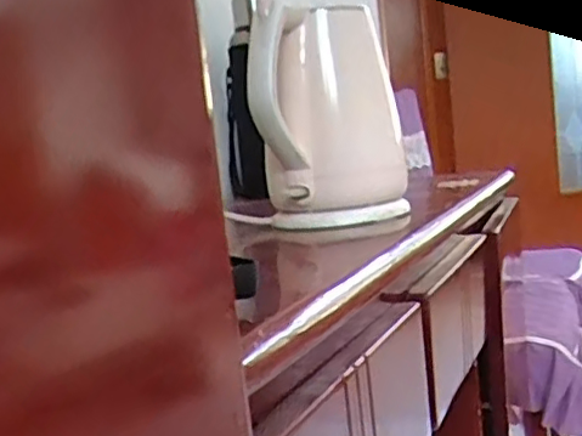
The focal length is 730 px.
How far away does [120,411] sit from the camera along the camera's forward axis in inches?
48.51

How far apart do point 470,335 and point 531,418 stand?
520mm

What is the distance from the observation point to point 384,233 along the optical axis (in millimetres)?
715

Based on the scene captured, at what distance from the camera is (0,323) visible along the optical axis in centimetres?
190.0

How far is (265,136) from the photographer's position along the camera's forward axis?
70.1 centimetres

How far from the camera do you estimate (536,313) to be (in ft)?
4.60

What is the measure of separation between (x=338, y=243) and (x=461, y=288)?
165 mm

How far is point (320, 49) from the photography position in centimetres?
75.8

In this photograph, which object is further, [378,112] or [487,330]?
[487,330]

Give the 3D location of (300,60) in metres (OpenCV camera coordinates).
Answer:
(0.010, -0.160, 0.740)

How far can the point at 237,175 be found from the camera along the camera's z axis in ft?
4.12

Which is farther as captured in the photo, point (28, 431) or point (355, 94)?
point (28, 431)

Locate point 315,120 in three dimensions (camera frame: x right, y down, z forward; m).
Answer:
(0.025, -0.100, 0.754)

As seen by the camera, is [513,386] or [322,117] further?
[513,386]

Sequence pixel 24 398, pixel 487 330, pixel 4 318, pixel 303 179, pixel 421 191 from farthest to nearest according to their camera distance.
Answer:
pixel 4 318
pixel 24 398
pixel 421 191
pixel 487 330
pixel 303 179

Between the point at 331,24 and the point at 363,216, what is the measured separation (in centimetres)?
21.5

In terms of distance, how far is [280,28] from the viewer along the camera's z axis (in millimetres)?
697

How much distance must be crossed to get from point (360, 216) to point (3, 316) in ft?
4.81

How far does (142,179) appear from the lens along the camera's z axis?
85.02 inches

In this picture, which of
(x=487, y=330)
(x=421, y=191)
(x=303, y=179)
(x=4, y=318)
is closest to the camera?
(x=303, y=179)

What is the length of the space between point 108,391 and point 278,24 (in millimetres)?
795

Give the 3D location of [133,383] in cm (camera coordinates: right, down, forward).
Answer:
(-26.4, 27.7, 121.3)

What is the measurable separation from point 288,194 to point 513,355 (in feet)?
2.22
